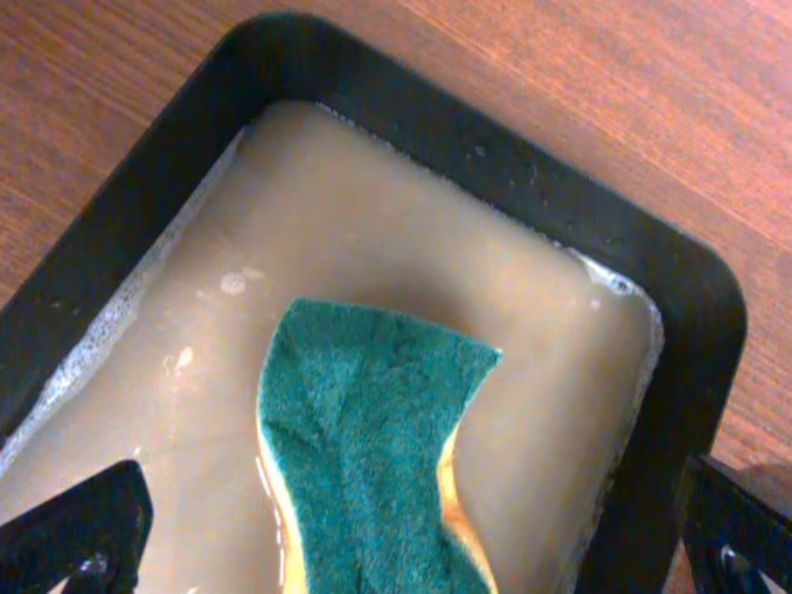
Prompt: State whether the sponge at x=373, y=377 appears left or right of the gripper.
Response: Going by the photo, left.

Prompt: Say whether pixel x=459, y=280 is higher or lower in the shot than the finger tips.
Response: In the shot, pixel x=459, y=280 appears higher than the finger tips.

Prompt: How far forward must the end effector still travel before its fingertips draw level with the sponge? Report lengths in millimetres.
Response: Roughly 59 millimeters ahead of the tips.

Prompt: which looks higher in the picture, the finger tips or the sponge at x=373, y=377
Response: In the picture, the sponge at x=373, y=377 appears higher than the finger tips.

